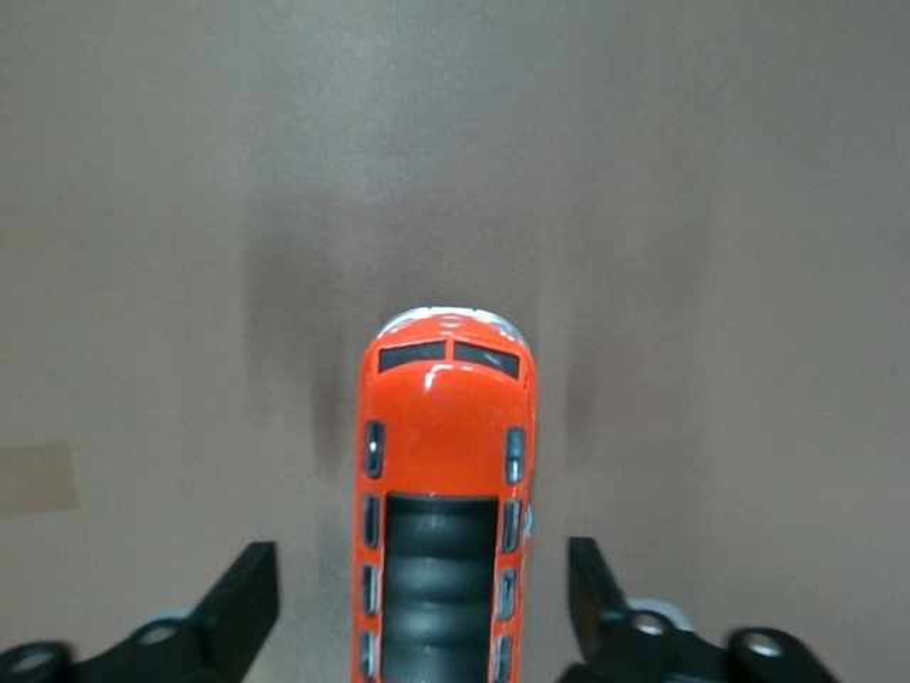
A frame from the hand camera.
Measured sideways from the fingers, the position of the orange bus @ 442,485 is 0.6 cm to the right.
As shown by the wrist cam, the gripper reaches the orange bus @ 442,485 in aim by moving up.
